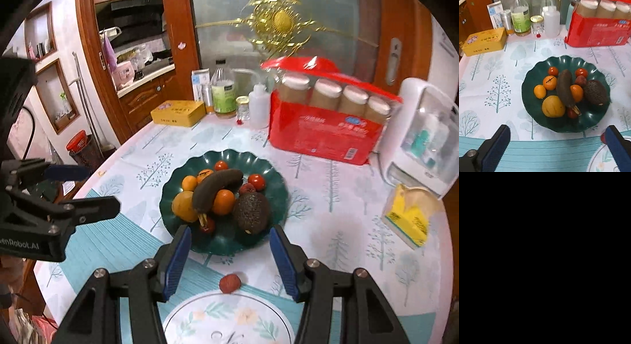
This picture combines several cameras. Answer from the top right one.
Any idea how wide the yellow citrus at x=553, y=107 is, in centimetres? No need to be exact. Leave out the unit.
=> 5
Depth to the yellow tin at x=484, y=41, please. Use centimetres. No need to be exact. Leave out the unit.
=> 41
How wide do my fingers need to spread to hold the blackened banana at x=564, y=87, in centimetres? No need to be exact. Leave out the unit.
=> 3
